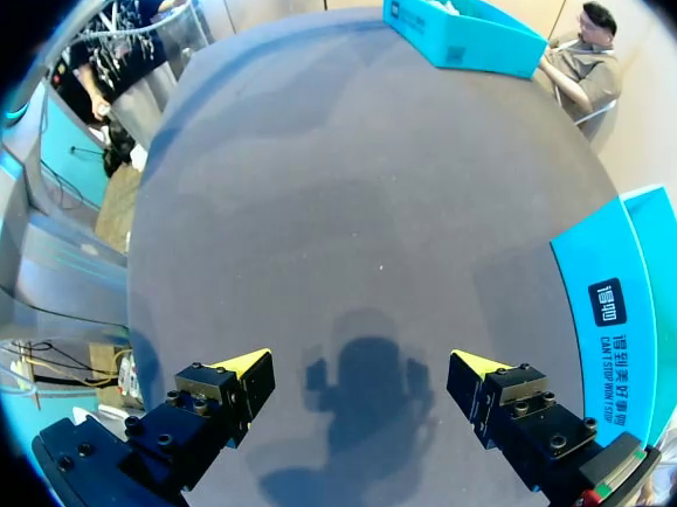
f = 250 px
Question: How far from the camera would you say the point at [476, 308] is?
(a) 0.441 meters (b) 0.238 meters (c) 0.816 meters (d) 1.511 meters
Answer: b

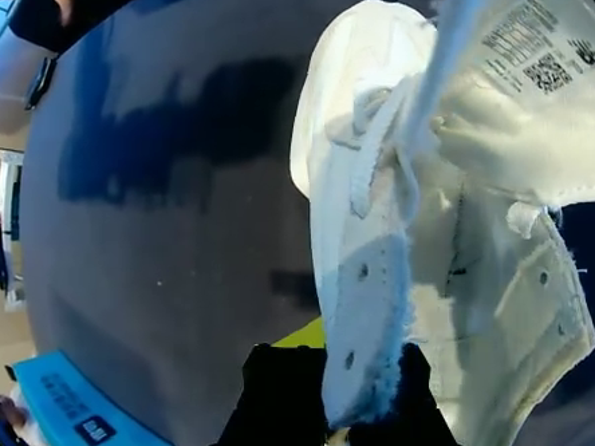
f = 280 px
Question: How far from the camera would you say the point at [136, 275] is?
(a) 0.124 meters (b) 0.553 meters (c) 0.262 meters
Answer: c

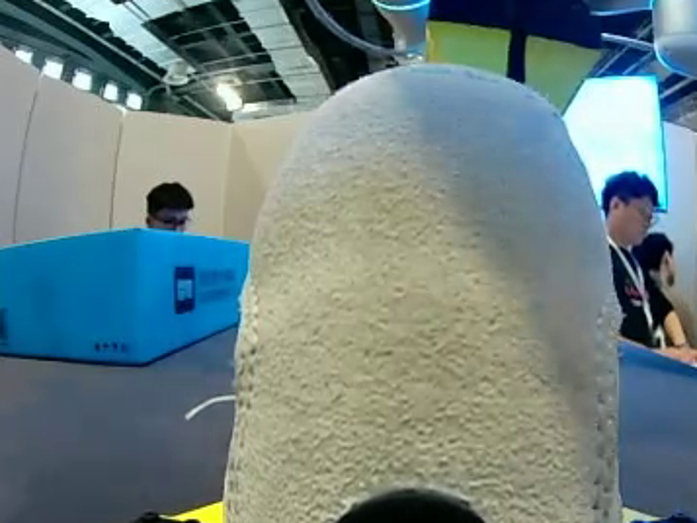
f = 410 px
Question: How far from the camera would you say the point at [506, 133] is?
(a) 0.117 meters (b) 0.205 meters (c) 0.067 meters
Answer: c

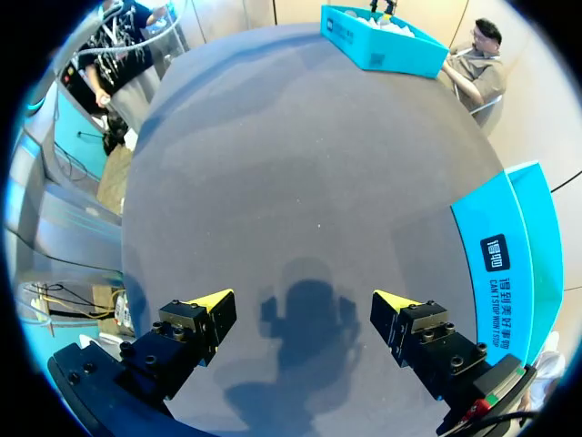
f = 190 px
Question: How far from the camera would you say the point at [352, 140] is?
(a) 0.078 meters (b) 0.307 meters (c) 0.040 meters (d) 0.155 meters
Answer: b

